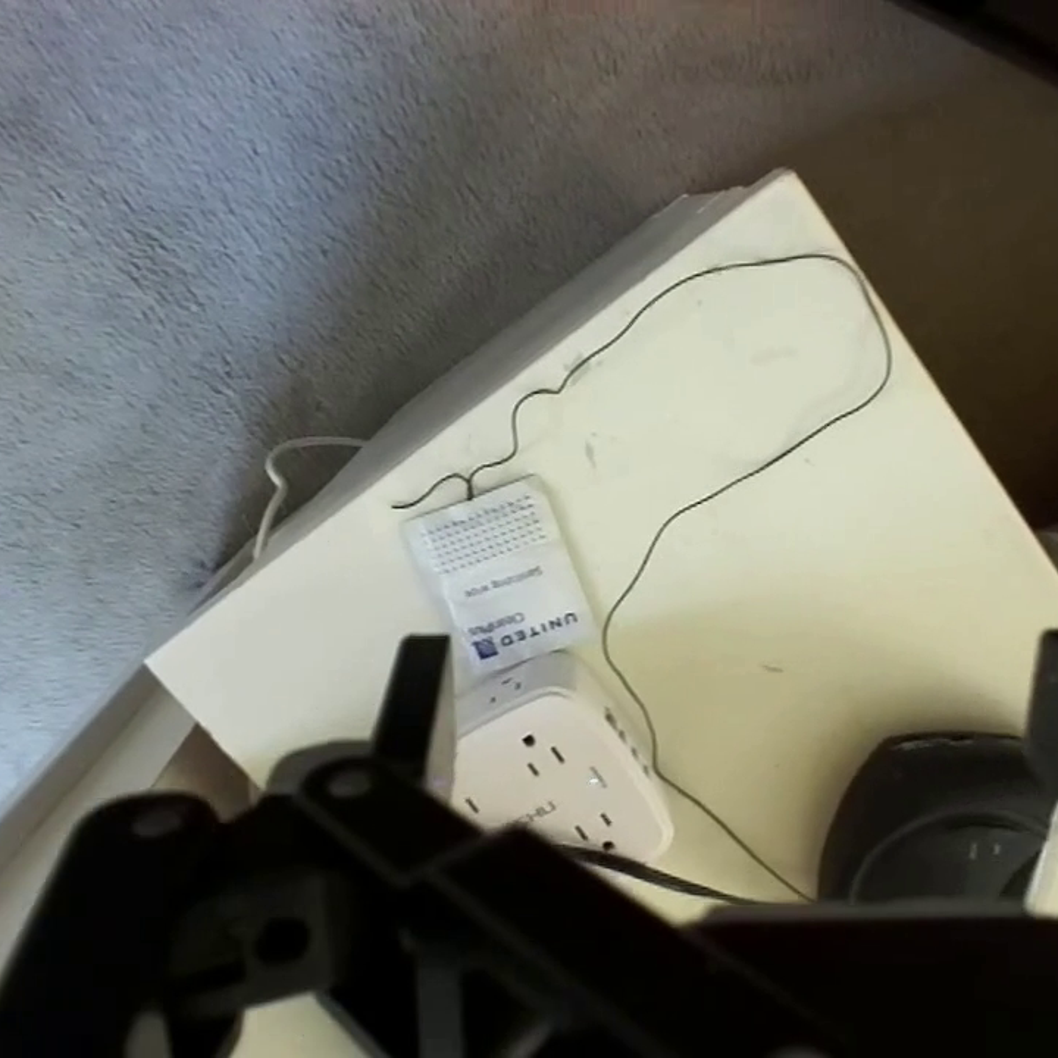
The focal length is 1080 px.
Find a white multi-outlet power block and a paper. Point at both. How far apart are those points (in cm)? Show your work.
White multi-outlet power block: pixel (562, 772), depth ≈ 46.5 cm
Paper: pixel (498, 572), depth ≈ 47.6 cm
Difference across the image ≈ 9.0 cm
Depth difference = 47.6 - 46.5 = 1.1 cm
Total distance = √(difference across the image² + depth difference²) = √(9.0² + 1.1²) = 9.1 cm
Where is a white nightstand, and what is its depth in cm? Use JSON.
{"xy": [848, 617], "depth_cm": 48.2}
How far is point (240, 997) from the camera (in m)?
0.112
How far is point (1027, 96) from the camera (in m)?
1.029
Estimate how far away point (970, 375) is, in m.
1.100
